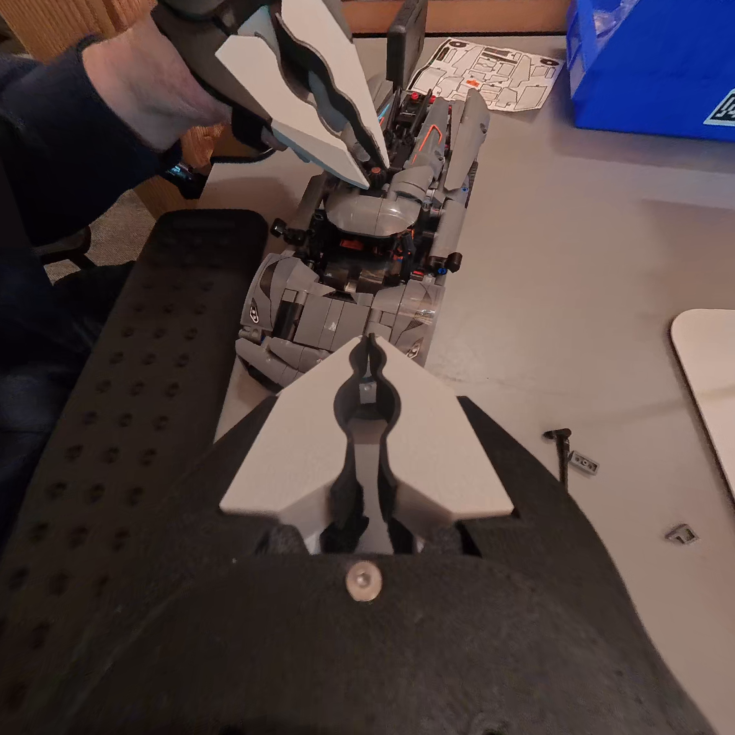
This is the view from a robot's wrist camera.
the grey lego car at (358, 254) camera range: 21.3 cm.
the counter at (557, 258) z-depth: 26.6 cm.
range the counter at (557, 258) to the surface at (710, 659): 26.6 cm.
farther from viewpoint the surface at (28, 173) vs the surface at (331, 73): The surface at (28, 173).
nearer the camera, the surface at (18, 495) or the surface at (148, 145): The surface at (18, 495).
